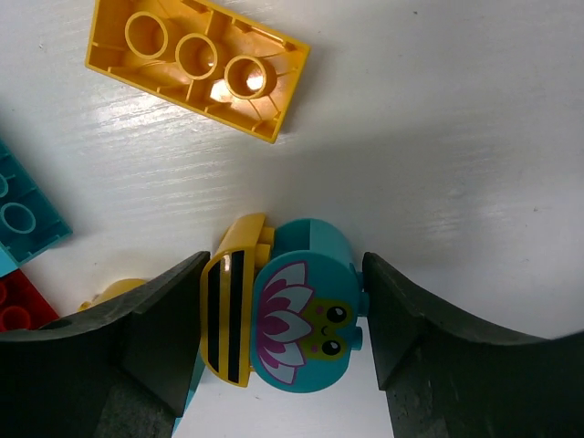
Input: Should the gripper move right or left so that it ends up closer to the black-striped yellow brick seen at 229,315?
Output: left
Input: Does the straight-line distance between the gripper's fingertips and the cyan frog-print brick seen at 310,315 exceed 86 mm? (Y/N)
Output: N
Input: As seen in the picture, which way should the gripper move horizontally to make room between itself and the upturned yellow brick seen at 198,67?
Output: right
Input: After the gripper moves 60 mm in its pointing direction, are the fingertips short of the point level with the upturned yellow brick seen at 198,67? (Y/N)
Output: N
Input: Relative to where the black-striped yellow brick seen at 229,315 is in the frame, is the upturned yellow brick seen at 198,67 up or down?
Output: up
